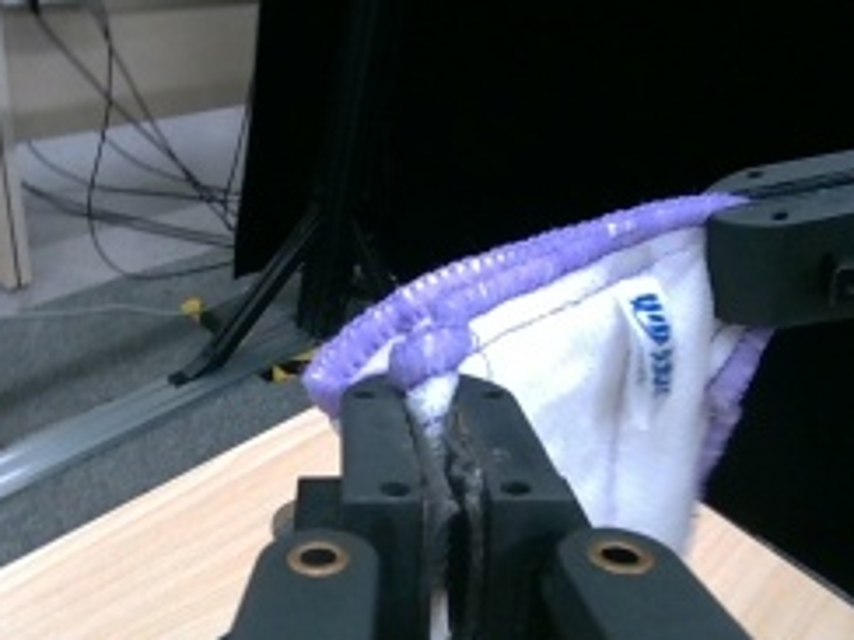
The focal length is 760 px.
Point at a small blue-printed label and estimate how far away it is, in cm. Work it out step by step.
Pixel: (642, 292)
Endpoints: (640, 277), (653, 413)
Apparent span = sqrt((653 - 640)**2 + (413 - 277)**2) = 137 px
Physical span ~ 2.5 cm
Distance = focal length * physical span / apparent span = 760 * 2.5 / 137 = 13.9 cm
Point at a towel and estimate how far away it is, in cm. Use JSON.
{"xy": [568, 316], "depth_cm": 12.7}
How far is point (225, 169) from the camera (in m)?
2.066
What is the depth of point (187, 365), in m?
1.520
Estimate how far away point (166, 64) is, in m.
1.558
